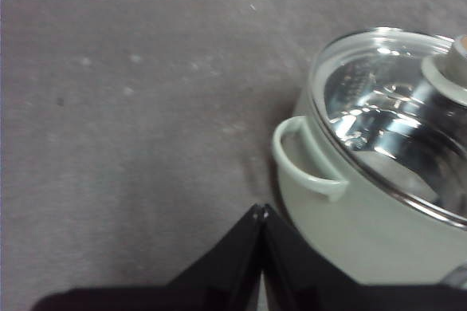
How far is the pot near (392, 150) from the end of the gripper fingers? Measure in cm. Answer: 33.6
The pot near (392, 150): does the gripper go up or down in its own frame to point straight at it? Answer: down
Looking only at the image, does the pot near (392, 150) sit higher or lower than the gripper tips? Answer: higher
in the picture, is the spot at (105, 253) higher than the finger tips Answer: no
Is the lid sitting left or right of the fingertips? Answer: right
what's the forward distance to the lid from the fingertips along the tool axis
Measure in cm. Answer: 27.4
